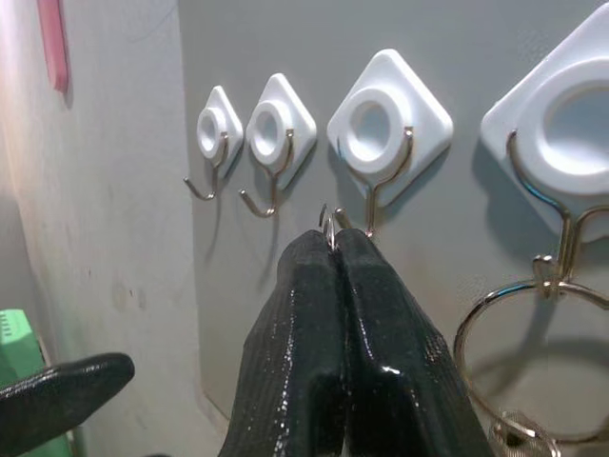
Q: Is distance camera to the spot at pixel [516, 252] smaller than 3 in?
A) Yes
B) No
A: B
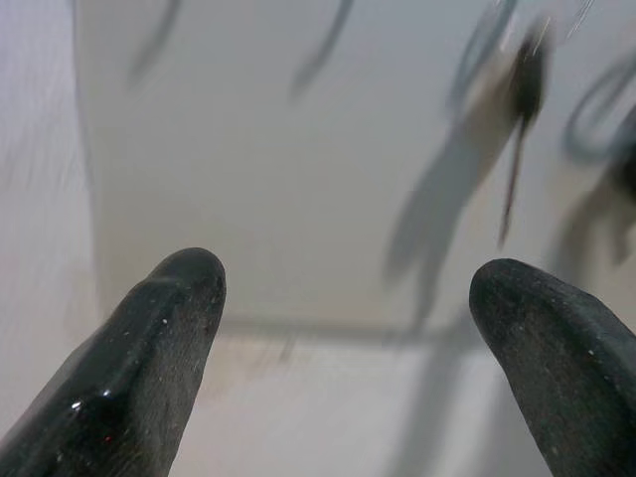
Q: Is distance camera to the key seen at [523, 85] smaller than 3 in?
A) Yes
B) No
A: B
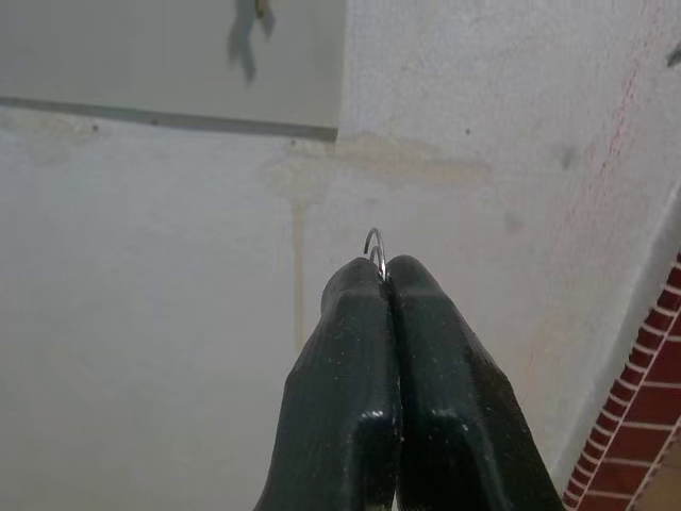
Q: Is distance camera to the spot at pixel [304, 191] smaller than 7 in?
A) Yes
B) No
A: B
